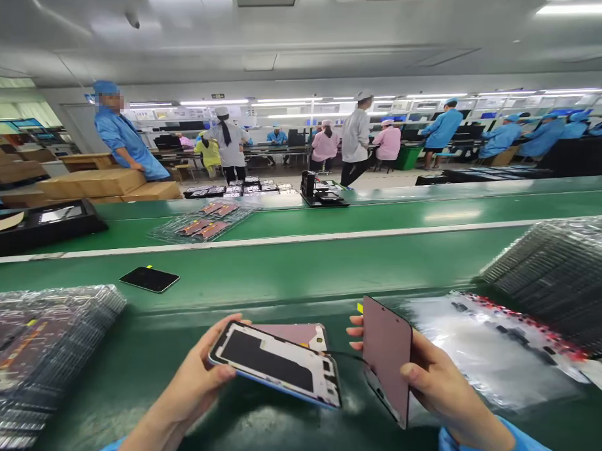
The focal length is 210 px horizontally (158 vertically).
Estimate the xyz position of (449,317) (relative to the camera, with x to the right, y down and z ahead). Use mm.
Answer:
(294, 247, 450)

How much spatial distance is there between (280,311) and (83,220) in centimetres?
91.3

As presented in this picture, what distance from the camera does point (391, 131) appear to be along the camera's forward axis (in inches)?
158.62

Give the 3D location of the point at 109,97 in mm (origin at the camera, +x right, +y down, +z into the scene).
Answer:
(-1682, -1507, 1644)

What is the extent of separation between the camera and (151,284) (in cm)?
51.0

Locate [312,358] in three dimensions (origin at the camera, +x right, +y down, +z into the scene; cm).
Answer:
(1.5, 23.5, 27.1)

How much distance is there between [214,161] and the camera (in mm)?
3784

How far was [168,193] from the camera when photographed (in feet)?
6.204

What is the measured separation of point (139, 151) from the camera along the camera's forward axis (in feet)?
6.353

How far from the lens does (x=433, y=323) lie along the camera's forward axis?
1.454ft

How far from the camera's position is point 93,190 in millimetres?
1593

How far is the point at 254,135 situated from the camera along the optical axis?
445.2cm

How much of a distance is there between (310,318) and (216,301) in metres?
0.223

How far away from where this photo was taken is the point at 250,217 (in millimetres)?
906
